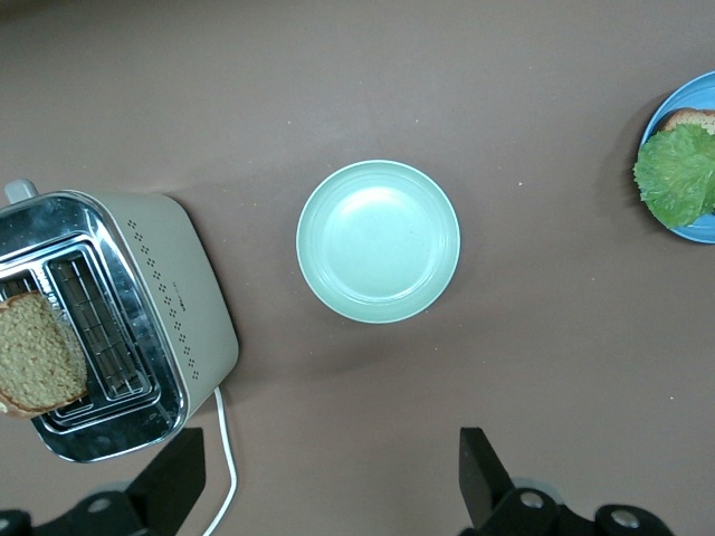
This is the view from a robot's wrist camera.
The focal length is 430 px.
Give me the direct distance from the mint-green plate at 378,228 to the toaster at 117,262. Reply in plain English.
Estimated: 29.0 cm.

What does the mint-green plate at 378,228 measure across? Reply in plain English.
19.8 cm, roughly.

Estimate, in the real 3D scene, the distance from the blue plate at 696,95 to the bread slice at 43,365. Reply in plain English.
Roughly 74.8 cm.

